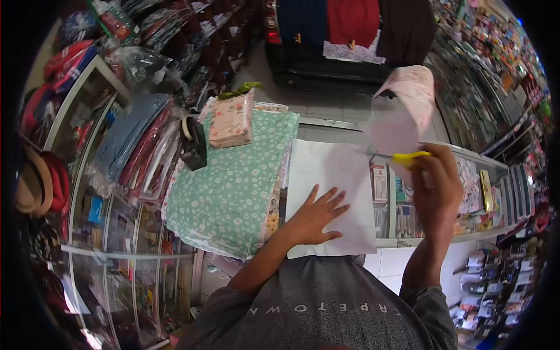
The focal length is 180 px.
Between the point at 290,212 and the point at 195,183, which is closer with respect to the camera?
the point at 290,212

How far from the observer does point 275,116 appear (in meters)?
0.561

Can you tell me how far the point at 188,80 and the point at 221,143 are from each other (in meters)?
1.013

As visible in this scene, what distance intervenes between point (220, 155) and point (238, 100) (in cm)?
18.3

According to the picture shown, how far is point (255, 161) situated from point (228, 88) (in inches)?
60.84

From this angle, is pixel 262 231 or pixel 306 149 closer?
pixel 262 231

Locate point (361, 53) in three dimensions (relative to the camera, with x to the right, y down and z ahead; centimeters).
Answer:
(56.8, -90.7, 105.7)

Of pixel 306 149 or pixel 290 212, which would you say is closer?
pixel 290 212

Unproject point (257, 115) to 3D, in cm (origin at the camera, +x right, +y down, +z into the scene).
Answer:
(-9.7, -18.9, 57.4)

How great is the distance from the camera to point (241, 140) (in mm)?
508

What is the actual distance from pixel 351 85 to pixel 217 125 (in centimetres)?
152.0

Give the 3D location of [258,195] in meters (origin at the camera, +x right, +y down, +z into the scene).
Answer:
(-0.073, 0.062, 0.465)

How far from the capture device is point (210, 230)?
0.453 metres

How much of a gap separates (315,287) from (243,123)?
45.0 centimetres

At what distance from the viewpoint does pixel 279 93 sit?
178.6cm

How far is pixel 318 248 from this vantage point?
1.379ft

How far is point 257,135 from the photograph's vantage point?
1.785ft

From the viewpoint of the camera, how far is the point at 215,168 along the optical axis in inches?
20.28

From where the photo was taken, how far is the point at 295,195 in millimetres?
467

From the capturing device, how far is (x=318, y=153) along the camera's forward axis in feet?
1.668

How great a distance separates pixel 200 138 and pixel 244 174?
0.196 meters
